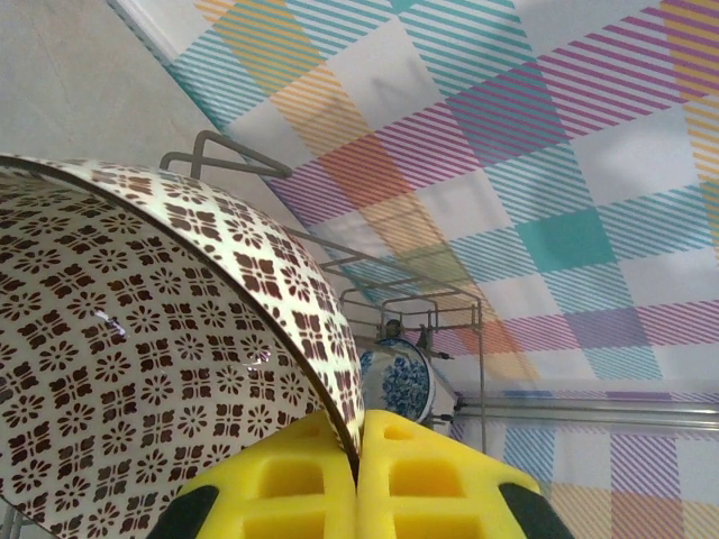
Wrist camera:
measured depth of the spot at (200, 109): 52.9 centimetres
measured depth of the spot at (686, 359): 59.1 centimetres
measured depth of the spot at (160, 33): 46.7 centimetres
